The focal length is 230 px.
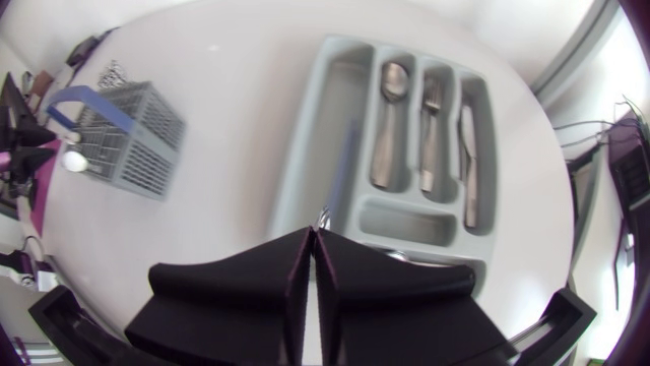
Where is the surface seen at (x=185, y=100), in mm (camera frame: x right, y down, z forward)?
(-245, -134, 370)

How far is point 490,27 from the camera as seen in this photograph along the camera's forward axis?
43.1 centimetres

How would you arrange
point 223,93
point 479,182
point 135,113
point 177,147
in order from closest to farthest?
point 135,113 < point 479,182 < point 177,147 < point 223,93

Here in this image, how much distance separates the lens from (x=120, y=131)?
207mm

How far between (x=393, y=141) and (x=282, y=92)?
0.191 metres

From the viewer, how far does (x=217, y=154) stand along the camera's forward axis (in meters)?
0.329

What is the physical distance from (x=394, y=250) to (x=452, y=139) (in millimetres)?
177

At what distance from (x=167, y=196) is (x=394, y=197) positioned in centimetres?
33.1

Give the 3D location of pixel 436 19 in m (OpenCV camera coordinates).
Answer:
(0.298, -0.375, 0.424)

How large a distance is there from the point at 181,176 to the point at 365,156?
0.277m

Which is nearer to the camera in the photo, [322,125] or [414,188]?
[414,188]

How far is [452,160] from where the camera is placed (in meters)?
0.279

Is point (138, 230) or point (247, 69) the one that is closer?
point (138, 230)

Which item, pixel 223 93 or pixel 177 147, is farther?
pixel 223 93

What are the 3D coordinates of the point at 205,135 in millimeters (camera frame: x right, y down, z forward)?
(-178, -58, 341)

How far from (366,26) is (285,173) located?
366 millimetres

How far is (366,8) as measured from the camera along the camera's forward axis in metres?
0.436

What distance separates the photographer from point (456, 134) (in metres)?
0.291

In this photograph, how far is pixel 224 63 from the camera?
0.393m

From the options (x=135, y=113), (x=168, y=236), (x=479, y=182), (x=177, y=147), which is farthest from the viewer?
(x=177, y=147)

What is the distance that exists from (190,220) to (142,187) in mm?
86

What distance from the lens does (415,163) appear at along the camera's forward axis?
28.1cm

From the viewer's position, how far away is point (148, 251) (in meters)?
0.285
